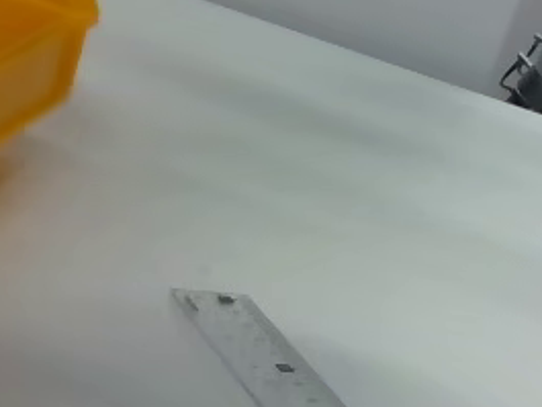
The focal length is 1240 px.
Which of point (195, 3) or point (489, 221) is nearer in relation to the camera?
point (489, 221)

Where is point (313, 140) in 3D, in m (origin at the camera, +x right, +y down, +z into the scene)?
(0.021, -0.031, 0.613)

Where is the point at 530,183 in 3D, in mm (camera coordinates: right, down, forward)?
(132, -11, 644)

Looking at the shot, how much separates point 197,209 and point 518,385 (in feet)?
0.466

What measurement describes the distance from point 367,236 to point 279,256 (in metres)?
0.057

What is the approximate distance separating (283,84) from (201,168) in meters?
0.157

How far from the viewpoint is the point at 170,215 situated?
48.3 cm

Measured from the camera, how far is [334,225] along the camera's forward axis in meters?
0.521

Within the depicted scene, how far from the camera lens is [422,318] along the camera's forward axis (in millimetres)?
466

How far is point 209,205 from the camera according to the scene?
19.83 inches

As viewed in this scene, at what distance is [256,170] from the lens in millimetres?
555

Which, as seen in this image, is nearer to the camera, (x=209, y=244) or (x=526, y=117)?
(x=209, y=244)

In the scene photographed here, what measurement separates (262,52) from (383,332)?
31.4cm

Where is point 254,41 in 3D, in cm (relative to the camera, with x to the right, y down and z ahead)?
(-1.0, -9.6, 74.0)

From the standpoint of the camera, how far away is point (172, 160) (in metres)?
0.536

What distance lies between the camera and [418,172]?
61.2cm

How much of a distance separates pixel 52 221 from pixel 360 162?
7.77 inches

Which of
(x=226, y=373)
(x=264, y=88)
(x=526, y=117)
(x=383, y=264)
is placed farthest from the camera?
(x=526, y=117)

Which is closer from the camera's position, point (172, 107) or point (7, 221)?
point (7, 221)

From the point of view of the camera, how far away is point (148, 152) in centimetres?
53.5

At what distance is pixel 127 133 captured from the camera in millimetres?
549

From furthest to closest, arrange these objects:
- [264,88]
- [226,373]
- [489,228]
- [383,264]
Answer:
1. [264,88]
2. [489,228]
3. [383,264]
4. [226,373]

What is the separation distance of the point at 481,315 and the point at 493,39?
1.172 feet
